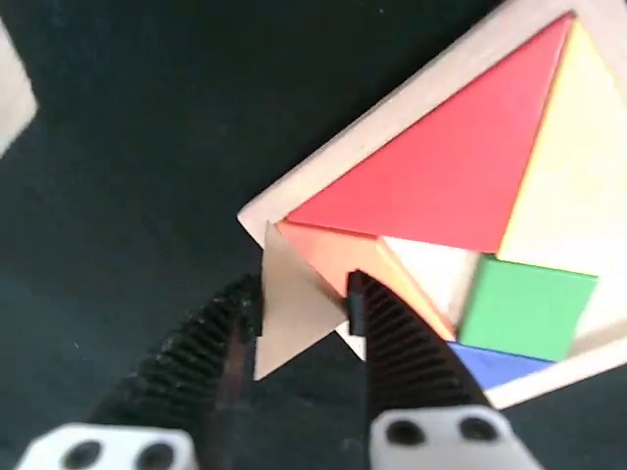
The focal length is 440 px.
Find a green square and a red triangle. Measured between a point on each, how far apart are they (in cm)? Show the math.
Green square: at (529, 308), depth ≈ 15.3 cm
Red triangle: at (441, 171), depth ≈ 13.9 cm
Gap across the image ≈ 5.7 cm
Depth gap = 15.3 - 13.9 = 1.4 cm
Total distance = √(gap across the image² + depth gap²) = √(5.7² + 1.4²) = 5.9 cm
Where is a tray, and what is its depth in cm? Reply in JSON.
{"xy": [392, 103], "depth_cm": 13.2}
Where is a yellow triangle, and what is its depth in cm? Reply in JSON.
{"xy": [579, 187], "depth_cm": 13.5}
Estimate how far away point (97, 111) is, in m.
0.152
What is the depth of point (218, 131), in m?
0.150
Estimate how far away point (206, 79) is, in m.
0.142
